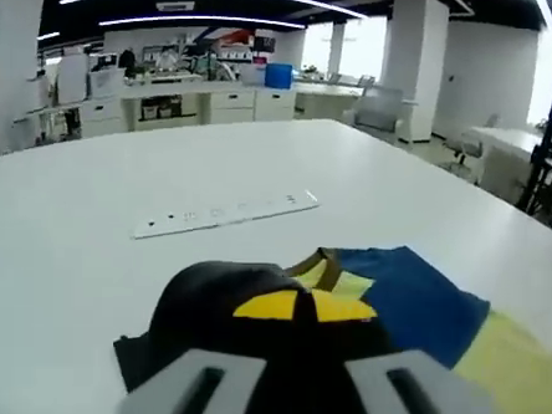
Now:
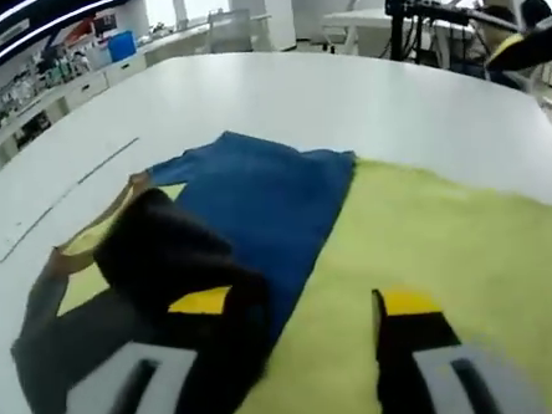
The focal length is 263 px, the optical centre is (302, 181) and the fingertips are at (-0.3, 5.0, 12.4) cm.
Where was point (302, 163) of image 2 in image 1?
[459, 299]
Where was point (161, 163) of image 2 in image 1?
[348, 249]
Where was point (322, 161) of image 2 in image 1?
[473, 304]
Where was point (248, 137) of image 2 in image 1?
[421, 259]
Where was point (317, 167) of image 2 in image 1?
[469, 307]
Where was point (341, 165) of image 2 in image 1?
[483, 312]
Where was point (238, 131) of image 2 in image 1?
[414, 249]
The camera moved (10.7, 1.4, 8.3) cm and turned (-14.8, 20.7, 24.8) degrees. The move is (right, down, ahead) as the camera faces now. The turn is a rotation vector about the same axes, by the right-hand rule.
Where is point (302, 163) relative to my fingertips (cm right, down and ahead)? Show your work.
Same point in image 1: (459, 299)
Lens distortion: too large to triangulate
Depth ≈ 22.1 cm
Right of the camera = (x − centre x) × depth ÷ focal length = (302 − 302) × 22.1 ÷ 263 = 0.0 cm
Down from the camera = (y − centre y) × depth ÷ focal length = (163 − 181) × 22.1 ÷ 263 = -1.5 cm
Offset = (right, down, depth) − fingertips = (0.0, -1.5, 22.1) − (-0.3, 5.0, 12.4) = (0.3, -6.5, 9.7) cm
Between the fingers? no
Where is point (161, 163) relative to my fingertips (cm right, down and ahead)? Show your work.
Same point in image 1: (348, 249)
Lens distortion: too large to triangulate
Depth ≈ 25.7 cm
Right of the camera ≈ -15.4 cm
Down from the camera ≈ -1.9 cm
Offset = (right, down, depth) − fingertips = (-15.4, -1.9, 25.7) − (-0.3, 5.0, 12.4) = (-15.1, -6.9, 13.3) cm
Between the fingers? no
